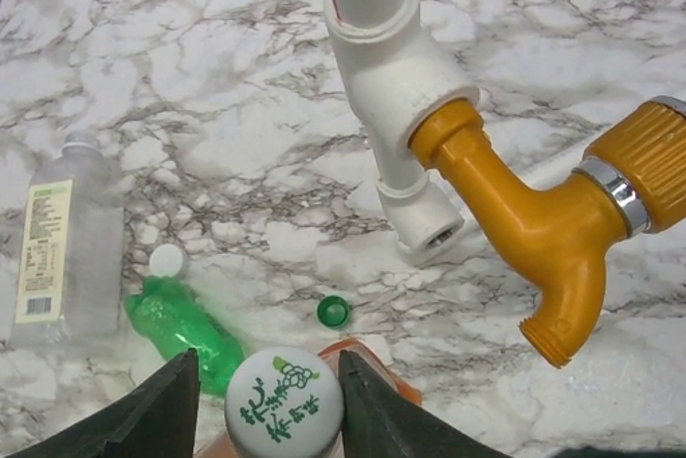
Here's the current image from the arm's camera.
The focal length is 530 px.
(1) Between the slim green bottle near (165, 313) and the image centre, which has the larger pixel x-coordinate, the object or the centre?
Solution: the centre
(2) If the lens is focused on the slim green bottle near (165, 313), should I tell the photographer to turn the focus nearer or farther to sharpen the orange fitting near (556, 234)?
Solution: nearer
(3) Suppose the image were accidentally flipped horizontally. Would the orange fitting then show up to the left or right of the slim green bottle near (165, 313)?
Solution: left
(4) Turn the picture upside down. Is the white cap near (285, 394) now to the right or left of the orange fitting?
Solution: right
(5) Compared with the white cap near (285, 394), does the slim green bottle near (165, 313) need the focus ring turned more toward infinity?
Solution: yes
